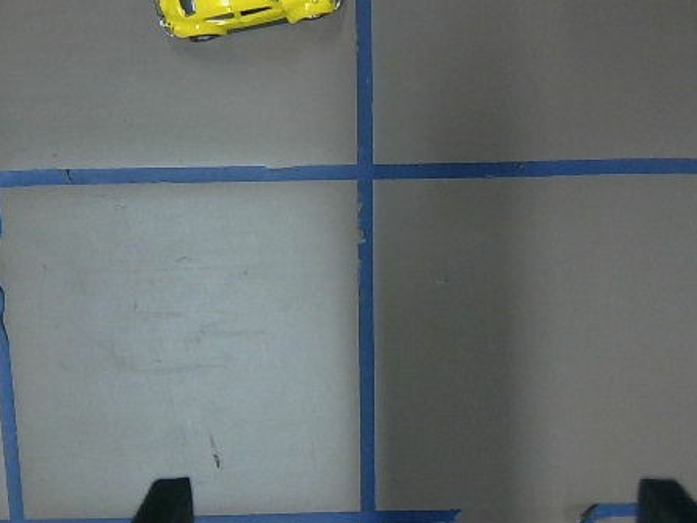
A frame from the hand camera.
From where this photo was taken, how far away is the spot at (642, 168) (mm)? Number only.
472

What's the distance from my viewpoint to the spot at (473, 64) (mm)? Number only.
460

How far is the spot at (224, 458) from me, looking through this camera (mm)? Number only.
504

From where this photo was taken, how far away is the spot at (411, 93) (mm)? Number only.
462

Need depth of the spot at (359, 387) from the camera. Answer in mm. Number only.
496

